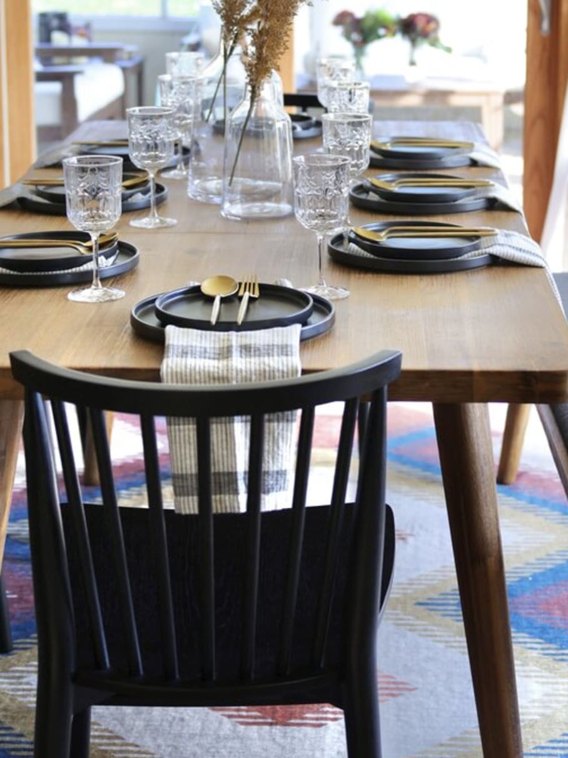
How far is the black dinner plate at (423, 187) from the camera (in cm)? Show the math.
Endpoints: (352, 189), (492, 189)
True span ≈ 25.9 cm
Span in pixels = 492 − 352 = 140 px
Focal length ≈ 1460 px
Depth = focal length × true span ÷ span in pixels = 1460 × 25.9 ÷ 140 = 270.1 cm
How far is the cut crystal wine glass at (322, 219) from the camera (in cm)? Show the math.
Endpoints: (321, 153), (320, 295)
True span ≈ 20.6 cm
Span in pixels = √((321 − 320)² + (295 − 153)²) = 142 px
Depth = focal length × true span ÷ span in pixels = 1460 × 20.6 ÷ 142 = 211.8 cm
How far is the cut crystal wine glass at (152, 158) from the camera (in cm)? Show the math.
Endpoints: (150, 106), (154, 229)
True span ≈ 21.0 cm
Span in pixels = √((154 − 150)² + (229 − 106)²) = 123 px
Depth = focal length × true span ÷ span in pixels = 1460 × 21.0 ÷ 123 = 249.3 cm
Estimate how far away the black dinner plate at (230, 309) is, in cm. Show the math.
Endpoints: (155, 306), (313, 306)
True span ≈ 21.6 cm
Span in pixels = 313 − 155 = 158 px
Depth = focal length × true span ÷ span in pixels = 1460 × 21.6 ÷ 158 = 199.6 cm
